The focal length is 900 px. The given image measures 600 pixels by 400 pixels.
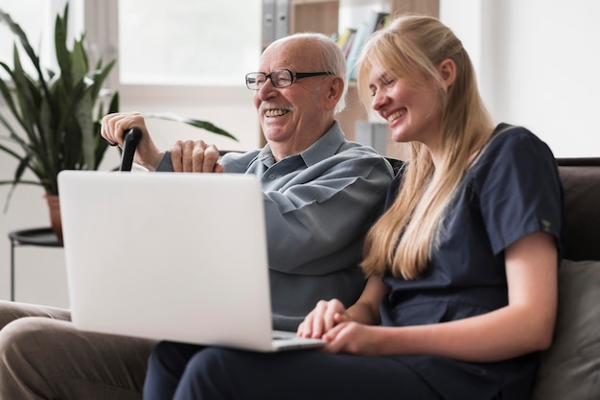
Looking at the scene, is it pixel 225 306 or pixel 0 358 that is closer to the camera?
pixel 225 306

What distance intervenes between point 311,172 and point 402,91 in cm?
35

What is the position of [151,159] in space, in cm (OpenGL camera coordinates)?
(-34, 9, -206)

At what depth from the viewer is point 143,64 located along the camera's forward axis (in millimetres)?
4703

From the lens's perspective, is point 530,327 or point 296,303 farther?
point 296,303

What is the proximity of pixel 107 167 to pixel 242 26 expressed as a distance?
4.03 feet

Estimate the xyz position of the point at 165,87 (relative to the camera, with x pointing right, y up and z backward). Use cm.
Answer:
(-70, 58, -465)

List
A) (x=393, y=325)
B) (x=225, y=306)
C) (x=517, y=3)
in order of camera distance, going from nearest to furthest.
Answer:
(x=225, y=306)
(x=393, y=325)
(x=517, y=3)

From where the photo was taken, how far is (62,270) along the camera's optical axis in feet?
14.0

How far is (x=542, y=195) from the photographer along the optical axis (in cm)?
151

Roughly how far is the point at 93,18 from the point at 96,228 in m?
3.14

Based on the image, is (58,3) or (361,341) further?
(58,3)

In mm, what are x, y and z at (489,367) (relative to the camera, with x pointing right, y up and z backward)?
(320, -283, -1521)

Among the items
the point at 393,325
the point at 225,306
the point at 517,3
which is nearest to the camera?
the point at 225,306

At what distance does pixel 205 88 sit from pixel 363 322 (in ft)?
10.6

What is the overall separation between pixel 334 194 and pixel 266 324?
0.62 m

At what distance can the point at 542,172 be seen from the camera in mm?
1542

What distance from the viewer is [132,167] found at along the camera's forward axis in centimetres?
217

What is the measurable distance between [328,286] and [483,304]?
0.42m

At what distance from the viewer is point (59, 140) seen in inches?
135

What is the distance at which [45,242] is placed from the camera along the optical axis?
3328 millimetres

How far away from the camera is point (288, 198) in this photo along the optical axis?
1899mm

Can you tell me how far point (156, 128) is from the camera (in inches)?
181
